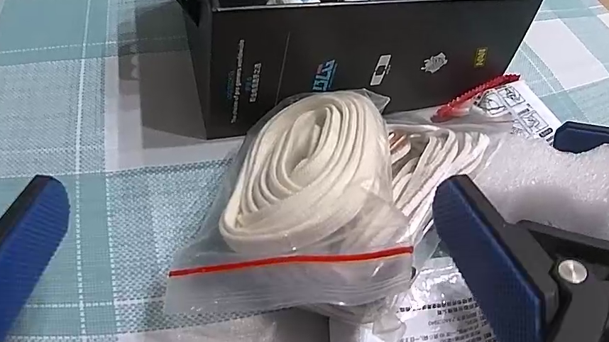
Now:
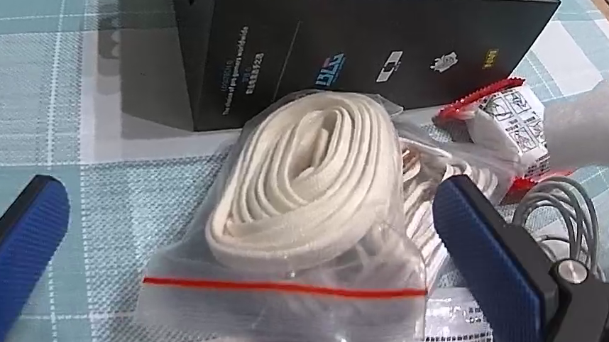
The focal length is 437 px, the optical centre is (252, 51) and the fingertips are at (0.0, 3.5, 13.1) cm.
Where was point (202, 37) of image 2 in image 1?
[206, 54]
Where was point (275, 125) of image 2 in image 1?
[275, 127]
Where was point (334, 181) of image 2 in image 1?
[325, 166]
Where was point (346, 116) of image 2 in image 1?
[335, 111]
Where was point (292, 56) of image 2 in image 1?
[287, 64]
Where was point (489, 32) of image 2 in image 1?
[477, 32]
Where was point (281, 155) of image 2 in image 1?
[280, 151]
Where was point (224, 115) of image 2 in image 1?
[232, 122]
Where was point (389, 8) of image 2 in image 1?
[375, 15]
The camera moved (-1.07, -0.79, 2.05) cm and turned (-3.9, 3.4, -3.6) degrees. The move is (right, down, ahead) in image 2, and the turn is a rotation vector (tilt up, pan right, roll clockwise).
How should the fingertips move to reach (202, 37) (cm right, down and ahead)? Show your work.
Match in image 1: (206, 54)
Lens distortion: small
Corrected for the turn = (206, 54) rotated by (3.9, -3.4, 3.6) degrees = (180, 20)
Disparity in x = 180 - 202 = -22 px
Pixels from centre = 180 - 252 = -72 px
Depth = (focal length · move right - pixels from centre · move ahead) / disparity = (437 · (-1.07) - (-72) · 2.05) / (-22) = (-467.59 - (-147.6)) / (-22) = -319.99 / (-22) = 14.5 cm
Right of the camera = (x - centre x) · depth / focal length = (202 - 252) · 14.5 / 437 = -1.7 cm
Down from the camera = (y - centre y) · depth / focal length = (37 - 51) · 14.5 / 437 = -0.5 cm
Offset = (right, down, depth) - fingertips = (-1.7, -0.5, 14.5) - (0.0, 3.5, 13.1) = (-1.7, -4.0, 1.4) cm
Would the fingertips close on that exact spot? no
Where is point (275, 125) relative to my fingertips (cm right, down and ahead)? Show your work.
Match in image 1: (275, 127)
Lens distortion: small
Corrected for the turn = (275, 127) rotated by (3.9, -3.4, 3.6) degrees = (245, 97)
Disparity in x = 245 - 275 = -30 px
Pixels from centre = 245 - 252 = -7 px
Depth = (focal length · move right - pixels from centre · move ahead) / disparity = (437 · (-1.07) - (-7) · 2.05) / (-30) = (-467.59 - (-14.35)) / (-30) = -453.24 / (-30) = 15.1 cm
Right of the camera = (x - centre x) · depth / focal length = (275 - 252) · 15.1 / 437 = 0.8 cm
Down from the camera = (y - centre y) · depth / focal length = (125 - 51) · 15.1 / 437 = 2.6 cm
Offset = (right, down, depth) - fingertips = (0.8, 2.6, 15.1) - (0.0, 3.5, 13.1) = (0.8, -0.9, 2.0) cm
Would the fingertips close on that exact spot? no
